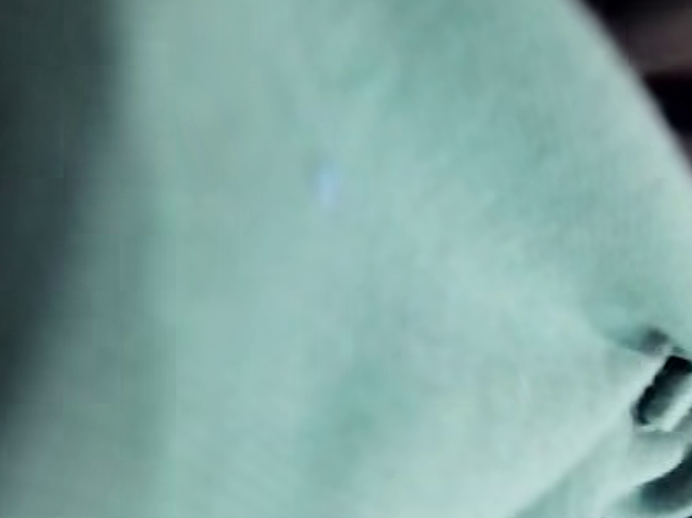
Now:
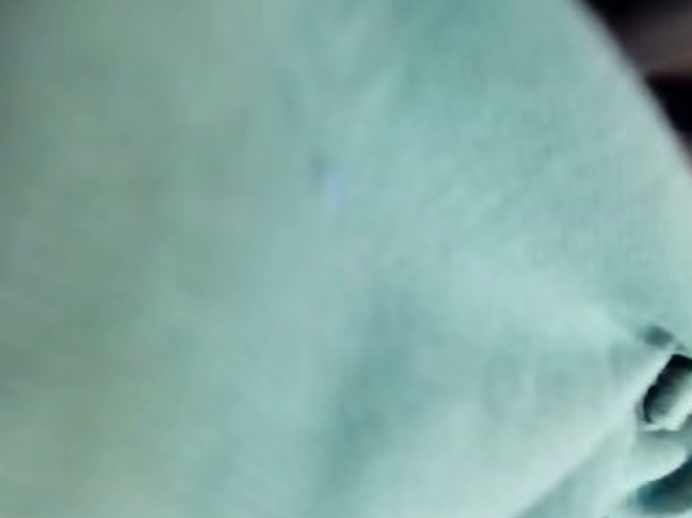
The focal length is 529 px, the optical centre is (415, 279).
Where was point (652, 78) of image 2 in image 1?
on the gripper
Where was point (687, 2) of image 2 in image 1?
on the gripper
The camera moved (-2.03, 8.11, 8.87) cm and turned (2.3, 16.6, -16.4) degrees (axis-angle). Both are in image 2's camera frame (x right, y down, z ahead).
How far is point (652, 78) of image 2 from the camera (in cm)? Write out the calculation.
Same point in image 1: it moves with the camera, so can't triangulate
Estimated depth ≈ 6.8 cm
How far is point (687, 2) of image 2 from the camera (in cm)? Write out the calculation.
Same point in image 1: it moves with the camera, so can't triangulate
Estimated depth ≈ 5.7 cm
